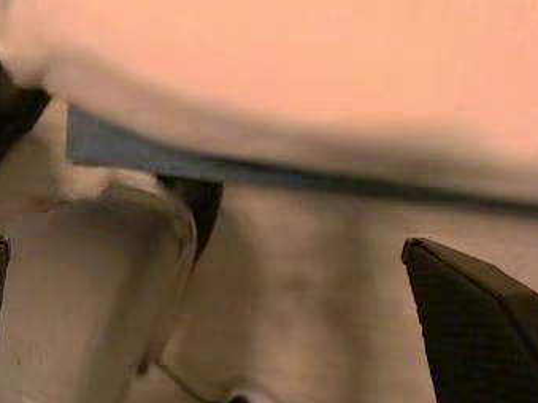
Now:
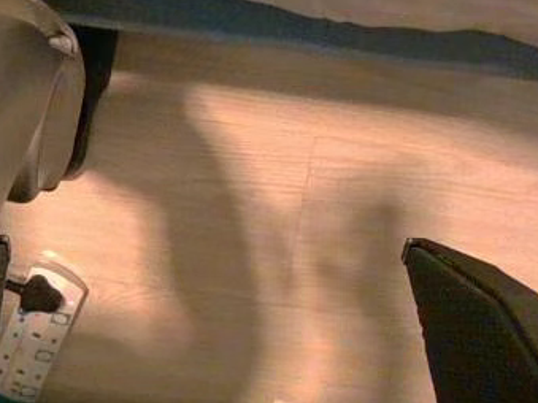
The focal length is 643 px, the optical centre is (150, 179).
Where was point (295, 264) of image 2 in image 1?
hidden
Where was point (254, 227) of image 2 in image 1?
hidden
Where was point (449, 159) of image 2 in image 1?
out of view
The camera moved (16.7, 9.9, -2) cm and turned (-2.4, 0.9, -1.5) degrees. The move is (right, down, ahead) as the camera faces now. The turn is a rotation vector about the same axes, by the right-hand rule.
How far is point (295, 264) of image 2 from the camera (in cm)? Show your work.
Same point in image 1: hidden, so can't triangulate
Depth: about 63.6 cm
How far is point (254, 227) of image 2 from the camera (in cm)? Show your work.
Same point in image 1: hidden, so can't triangulate
Depth: about 63.6 cm
